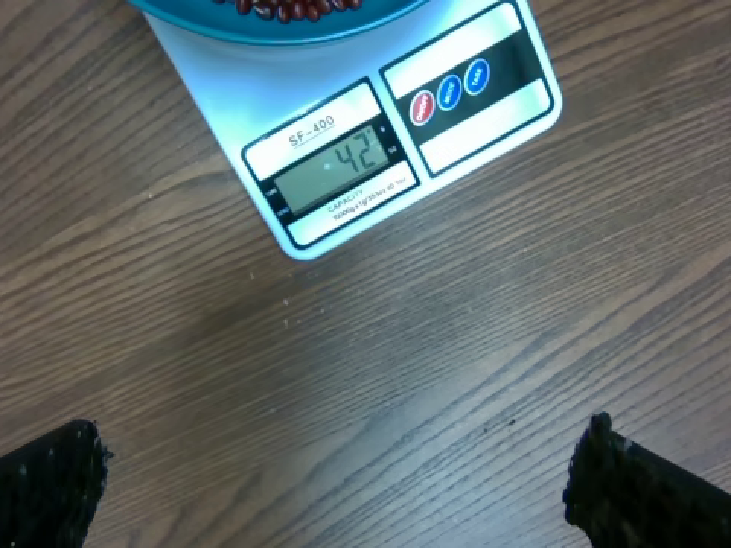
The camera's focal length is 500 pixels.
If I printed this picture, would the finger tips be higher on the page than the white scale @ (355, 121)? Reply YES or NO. NO.
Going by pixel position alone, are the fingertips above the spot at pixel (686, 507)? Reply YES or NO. YES.
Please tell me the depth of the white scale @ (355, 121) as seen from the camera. 0.23 metres.
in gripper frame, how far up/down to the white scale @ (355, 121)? Up 0.04 metres.
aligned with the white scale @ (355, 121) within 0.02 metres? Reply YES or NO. NO.
